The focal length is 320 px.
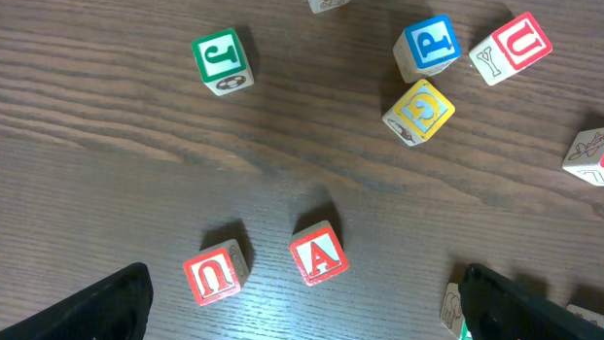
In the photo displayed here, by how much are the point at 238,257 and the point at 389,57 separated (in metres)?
0.180

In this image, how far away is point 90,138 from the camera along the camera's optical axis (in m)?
0.234

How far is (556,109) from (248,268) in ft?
0.830

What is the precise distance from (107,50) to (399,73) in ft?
0.718

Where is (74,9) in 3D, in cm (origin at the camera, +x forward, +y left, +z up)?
(23.8, 17.3, 12.2)

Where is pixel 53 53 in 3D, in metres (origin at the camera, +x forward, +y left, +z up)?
(0.237, 0.188, 0.088)

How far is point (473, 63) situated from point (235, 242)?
0.216 m

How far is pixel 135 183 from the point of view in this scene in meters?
0.233

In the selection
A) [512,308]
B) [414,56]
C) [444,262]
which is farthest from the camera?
[444,262]

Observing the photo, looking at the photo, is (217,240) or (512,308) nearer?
(512,308)

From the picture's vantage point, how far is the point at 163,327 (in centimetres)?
22.8

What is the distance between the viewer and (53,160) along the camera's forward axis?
0.234 meters

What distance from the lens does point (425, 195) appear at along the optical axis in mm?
228

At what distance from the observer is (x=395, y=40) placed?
0.232m

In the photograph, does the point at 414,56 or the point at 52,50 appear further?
the point at 52,50

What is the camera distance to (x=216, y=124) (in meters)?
0.233

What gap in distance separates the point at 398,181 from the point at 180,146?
0.161 meters

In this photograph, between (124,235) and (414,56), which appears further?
(124,235)

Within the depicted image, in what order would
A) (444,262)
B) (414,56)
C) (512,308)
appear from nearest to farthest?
(512,308), (414,56), (444,262)

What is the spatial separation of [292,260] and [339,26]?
17.6 cm

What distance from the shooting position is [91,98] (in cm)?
23.5

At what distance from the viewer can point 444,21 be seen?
0.202m

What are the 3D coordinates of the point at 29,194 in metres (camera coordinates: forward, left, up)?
(0.234, 0.203, -0.019)
